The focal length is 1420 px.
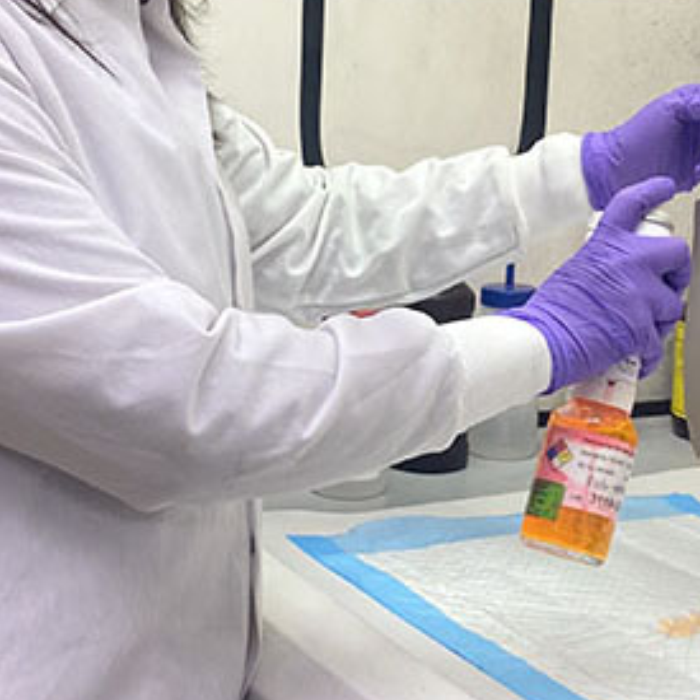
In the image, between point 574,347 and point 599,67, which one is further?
point 599,67

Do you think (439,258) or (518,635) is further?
(439,258)

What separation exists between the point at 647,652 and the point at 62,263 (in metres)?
0.53

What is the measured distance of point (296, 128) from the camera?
1587mm

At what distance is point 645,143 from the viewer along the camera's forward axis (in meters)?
1.19

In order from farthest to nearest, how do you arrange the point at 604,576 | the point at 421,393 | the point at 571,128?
the point at 571,128
the point at 604,576
the point at 421,393

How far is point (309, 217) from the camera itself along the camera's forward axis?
1278 millimetres

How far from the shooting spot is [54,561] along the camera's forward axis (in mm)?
895

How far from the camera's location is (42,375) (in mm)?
790

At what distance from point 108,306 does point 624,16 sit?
0.96m

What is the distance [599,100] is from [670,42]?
10cm

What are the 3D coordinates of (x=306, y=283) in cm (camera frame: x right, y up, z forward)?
(-4, 6, 129)

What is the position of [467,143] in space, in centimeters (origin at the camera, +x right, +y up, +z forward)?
(13, 23, 161)

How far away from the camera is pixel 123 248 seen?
2.72 ft

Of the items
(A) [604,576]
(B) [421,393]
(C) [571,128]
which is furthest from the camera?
(C) [571,128]

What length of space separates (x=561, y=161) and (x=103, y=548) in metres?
0.56

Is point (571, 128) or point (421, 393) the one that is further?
point (571, 128)

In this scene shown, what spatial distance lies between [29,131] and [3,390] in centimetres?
16

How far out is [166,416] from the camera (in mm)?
813

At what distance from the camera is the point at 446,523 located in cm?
130

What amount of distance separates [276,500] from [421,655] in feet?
1.19

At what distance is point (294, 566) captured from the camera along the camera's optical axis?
118cm

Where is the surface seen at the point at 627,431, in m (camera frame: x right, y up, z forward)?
(0.19, -0.05, 1.01)
